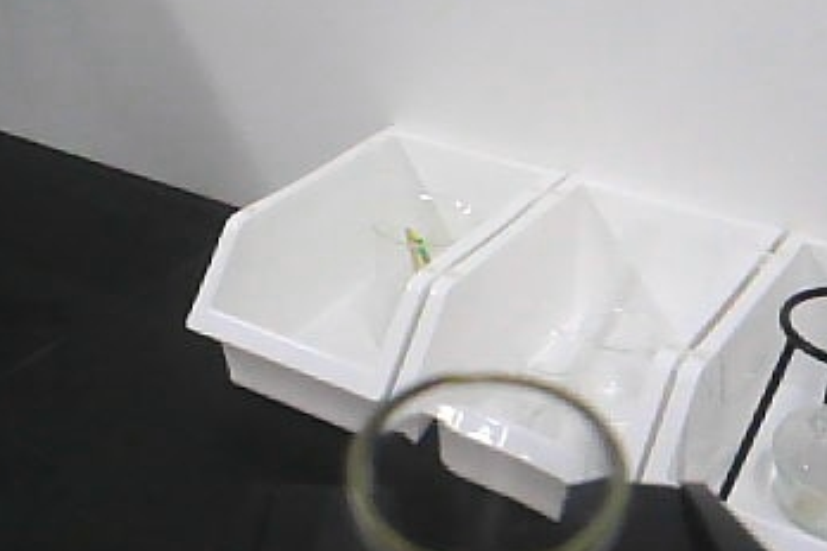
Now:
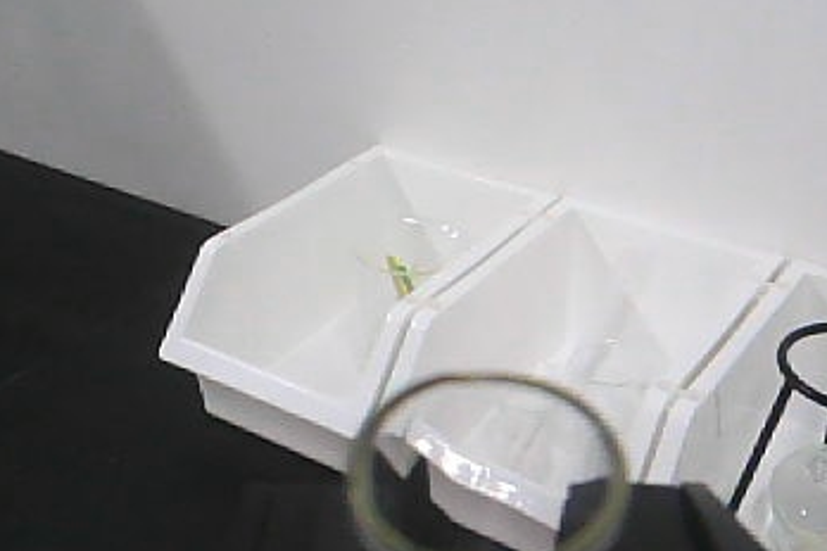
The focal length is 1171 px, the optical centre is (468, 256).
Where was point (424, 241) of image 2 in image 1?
[438, 216]
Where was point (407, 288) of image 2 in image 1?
[424, 259]
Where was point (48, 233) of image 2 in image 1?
[70, 215]
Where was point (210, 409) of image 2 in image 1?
[234, 376]
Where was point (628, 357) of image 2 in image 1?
[634, 327]
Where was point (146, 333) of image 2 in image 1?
[172, 306]
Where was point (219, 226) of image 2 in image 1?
[235, 207]
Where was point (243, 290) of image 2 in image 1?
[266, 264]
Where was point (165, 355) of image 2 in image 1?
[191, 325]
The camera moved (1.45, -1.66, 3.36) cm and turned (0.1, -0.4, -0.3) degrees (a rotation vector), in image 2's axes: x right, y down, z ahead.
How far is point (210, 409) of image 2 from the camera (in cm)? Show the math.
Match in image 1: (234, 376)
Lens distortion: small
Corrected for the turn = (234, 376) rotated by (-0.1, 0.4, 0.3) degrees = (242, 377)
Disparity in x = 242 - 210 = 32 px
Pixels from centre = 242 - 468 = -226 px
Depth = (focal length × move right - pixels from centre × move ahead) / disparity = (1171 × 1.45 - (-226) × 3.36) / 32 = (1697.95 - (-759.36)) / 32 = 2457.31 / 32 = 76.8 cm
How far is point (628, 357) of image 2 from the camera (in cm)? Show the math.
Match in image 1: (634, 327)
Lens distortion: small
Corrected for the turn = (634, 327) rotated by (-0.1, 0.4, 0.3) degrees = (642, 330)
Disparity in y = 330 - 357 = -27 px
Pixels from centre = 330 - 256 = 74 px
Depth = (focal length × move down - pixels from centre × move ahead) / disparity = (1171 × (-1.66) - 74 × 3.36) / (-27) = (-1943.86 - 248.64) / (-27) = -2192.5 / (-27) = 81.2 cm
